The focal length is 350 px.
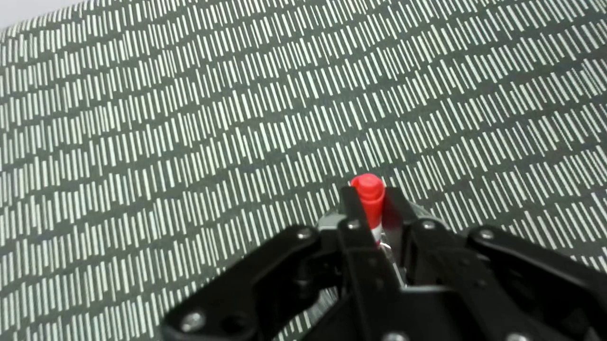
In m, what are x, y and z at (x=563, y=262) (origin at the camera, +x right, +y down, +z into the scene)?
(0.078, 0.028, 0.105)

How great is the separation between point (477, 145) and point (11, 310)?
375mm

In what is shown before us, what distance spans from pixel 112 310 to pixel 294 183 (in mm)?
164

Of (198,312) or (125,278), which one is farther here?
(125,278)

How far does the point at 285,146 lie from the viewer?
28.3 centimetres

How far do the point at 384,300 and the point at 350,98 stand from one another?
0.23 metres

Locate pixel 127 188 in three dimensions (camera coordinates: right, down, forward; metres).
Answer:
(-0.146, 0.014, 0.284)

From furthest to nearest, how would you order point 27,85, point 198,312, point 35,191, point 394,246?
point 27,85
point 35,191
point 394,246
point 198,312

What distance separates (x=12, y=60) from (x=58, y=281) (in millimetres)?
220

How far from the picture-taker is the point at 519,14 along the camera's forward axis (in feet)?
0.96

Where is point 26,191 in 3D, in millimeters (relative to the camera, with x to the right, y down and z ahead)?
(-233, 17, 291)

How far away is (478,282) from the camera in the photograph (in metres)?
0.09

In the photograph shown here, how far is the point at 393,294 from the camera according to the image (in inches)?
3.38

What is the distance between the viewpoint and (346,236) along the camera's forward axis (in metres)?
0.12

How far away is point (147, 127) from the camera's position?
0.30 m

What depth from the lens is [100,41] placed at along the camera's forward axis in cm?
32.8

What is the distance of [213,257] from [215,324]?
0.19 metres

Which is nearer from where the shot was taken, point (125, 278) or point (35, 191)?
point (125, 278)

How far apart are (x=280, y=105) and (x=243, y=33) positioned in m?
0.08

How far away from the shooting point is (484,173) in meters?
0.26

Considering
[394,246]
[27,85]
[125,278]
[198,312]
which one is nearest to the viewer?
[198,312]

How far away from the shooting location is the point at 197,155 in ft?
0.94

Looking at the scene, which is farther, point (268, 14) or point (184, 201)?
point (268, 14)
